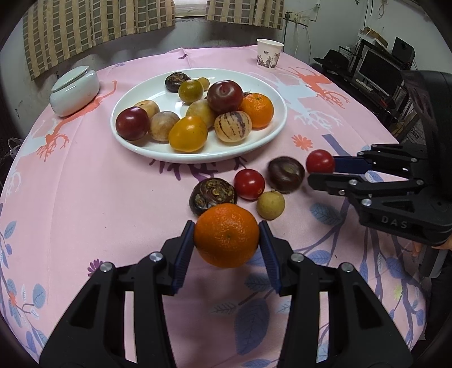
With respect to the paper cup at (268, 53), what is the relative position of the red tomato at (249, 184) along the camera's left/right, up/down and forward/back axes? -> Left: 0.090 m, down: 0.330 m and back: 0.196 m.
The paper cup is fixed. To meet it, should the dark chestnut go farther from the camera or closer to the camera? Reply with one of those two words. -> Farther.
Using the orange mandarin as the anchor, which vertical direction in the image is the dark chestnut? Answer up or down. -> Up.
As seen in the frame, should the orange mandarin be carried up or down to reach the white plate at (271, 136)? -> Up.
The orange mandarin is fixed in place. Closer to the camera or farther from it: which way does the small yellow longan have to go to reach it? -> Closer.
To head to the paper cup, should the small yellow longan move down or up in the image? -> Up.
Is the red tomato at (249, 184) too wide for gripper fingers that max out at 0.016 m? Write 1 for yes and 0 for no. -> 1
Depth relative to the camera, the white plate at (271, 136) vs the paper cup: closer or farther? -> Closer.
